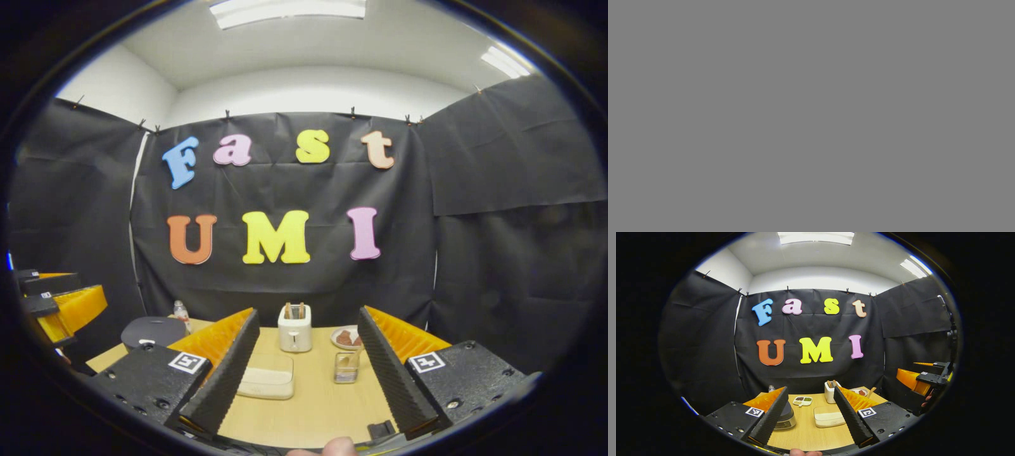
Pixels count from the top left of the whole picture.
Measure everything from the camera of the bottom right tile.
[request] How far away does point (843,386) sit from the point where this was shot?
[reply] 40.7 in from the camera.
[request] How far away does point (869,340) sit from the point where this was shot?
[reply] 44.4 in from the camera.
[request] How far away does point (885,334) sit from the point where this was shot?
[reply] 45.4 in from the camera.
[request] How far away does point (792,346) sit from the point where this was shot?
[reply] 40.8 in from the camera.
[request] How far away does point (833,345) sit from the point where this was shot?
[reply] 43.5 in from the camera.
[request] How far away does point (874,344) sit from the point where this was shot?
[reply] 44.0 in from the camera.
